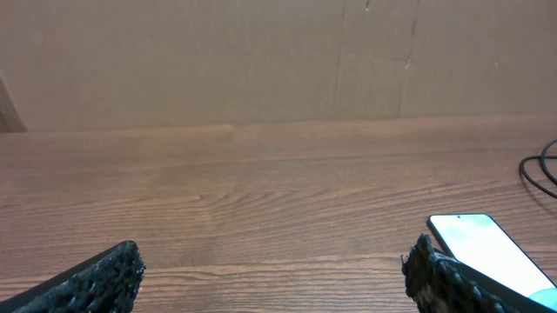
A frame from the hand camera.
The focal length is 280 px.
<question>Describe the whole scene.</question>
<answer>A brown wood-grain surface stretches across the view, with a plain tan-brown, cardboard-like wall behind it. On the right are a flat, dark-edged object with a pale white and turquoise face, much like a phone, and a loop of dark cable. Two dark, textured gripper fingers reach in from the bottom corners, and nothing is held between them.</answer>
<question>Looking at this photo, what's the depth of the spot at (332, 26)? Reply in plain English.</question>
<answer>Along the camera's viewing axis, the spot at (332, 26) is 0.544 meters out.</answer>
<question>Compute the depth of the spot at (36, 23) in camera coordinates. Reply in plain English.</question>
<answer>From the lens, the spot at (36, 23) is about 0.513 meters away.</answer>
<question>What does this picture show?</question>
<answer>It shows a mostly bare wood-grain surface in front of a plain brownish wall, with a flat phone-like object and a dark cable on the right and two dark gripper fingers at the bottom.</answer>
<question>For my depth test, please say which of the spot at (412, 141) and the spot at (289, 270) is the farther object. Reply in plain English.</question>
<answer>Depth comparison of the spot at (412, 141) and the spot at (289, 270): the farther is the spot at (412, 141).</answer>
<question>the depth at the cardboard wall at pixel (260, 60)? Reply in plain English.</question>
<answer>The photo places the cardboard wall at pixel (260, 60) at a depth of 0.567 meters.</answer>
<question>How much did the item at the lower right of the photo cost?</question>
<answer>The photo can't tell me its price.</answer>
